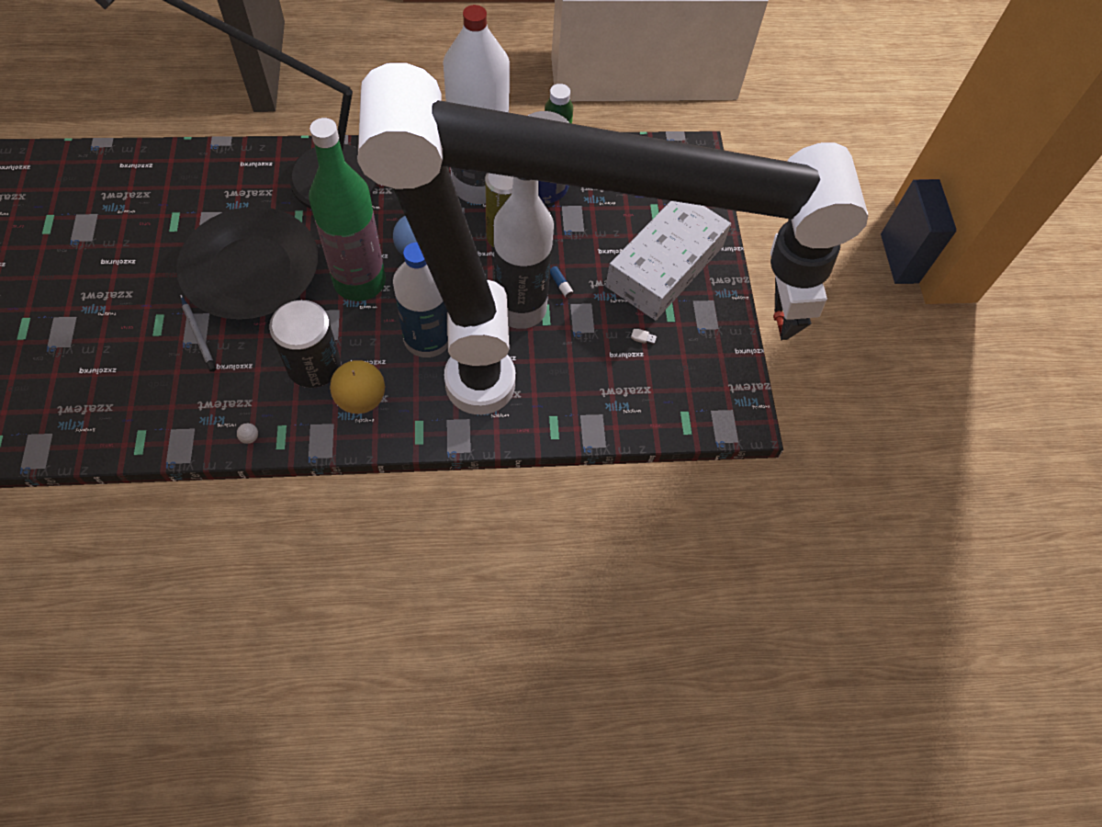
**Question:** I want to know how far the ball located at (247, 433) is from the camera. Tell me briefly.
**Answer:** Estimated at 1.16 metres.

**Question:** Give me the range from the camera to the can located at (305, 343). Tell me briefly.
**Answer:** Looks like 1.13 metres.

**Question:** Could you estimate how far the plate located at (247, 262) is from the camera? Tell me briefly.
**Answer:** 1.31 metres from the camera.

**Question:** how far away is the battery located at (561, 282) from the camera in this shot
Tell me briefly.
**Answer:** It's about 1.31 metres away.

**Question:** Depth estimate for the spot at pixel (49, 781), please. Tell me briefly.
**Answer:** Around 1.76 metres.

**Question:** Quick sanity check: the spot at pixel (548, 272) more than 0.5 metres out from the camera? (Y/N)
**Answer:** Y

**Question:** What's farther from the viewpoint: the spot at pixel (882, 16) or the spot at pixel (683, 254)? Tell me briefly.
**Answer:** I think the spot at pixel (882, 16).

